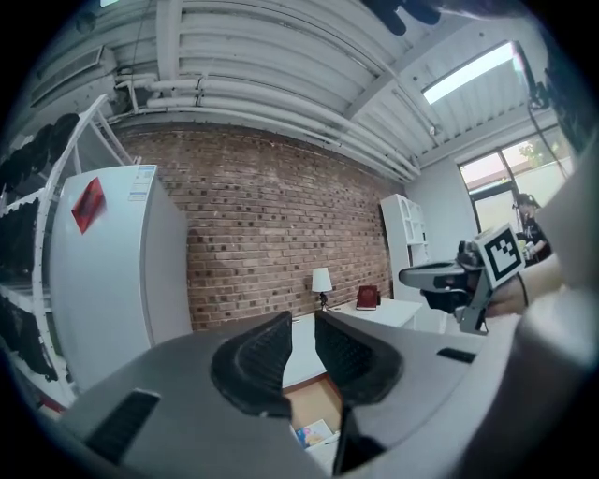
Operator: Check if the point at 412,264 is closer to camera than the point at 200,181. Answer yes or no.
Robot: no
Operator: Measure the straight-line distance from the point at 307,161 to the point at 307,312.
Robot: approx. 1.49m
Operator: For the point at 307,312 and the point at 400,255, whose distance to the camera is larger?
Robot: the point at 400,255
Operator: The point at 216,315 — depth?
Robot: approx. 0.81m
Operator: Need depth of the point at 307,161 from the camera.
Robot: approx. 1.41m
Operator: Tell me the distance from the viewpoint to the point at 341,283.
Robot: approx. 1.31m
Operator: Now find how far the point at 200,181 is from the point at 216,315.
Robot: approx. 1.00m
